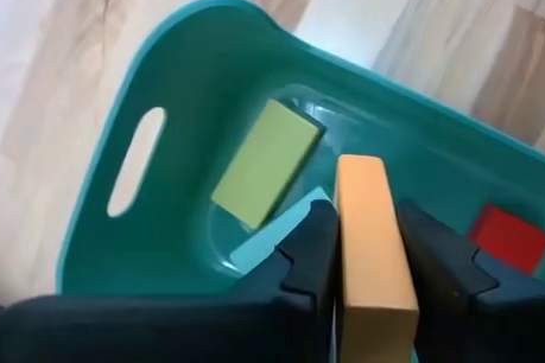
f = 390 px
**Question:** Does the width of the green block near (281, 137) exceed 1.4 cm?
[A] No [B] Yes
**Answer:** B

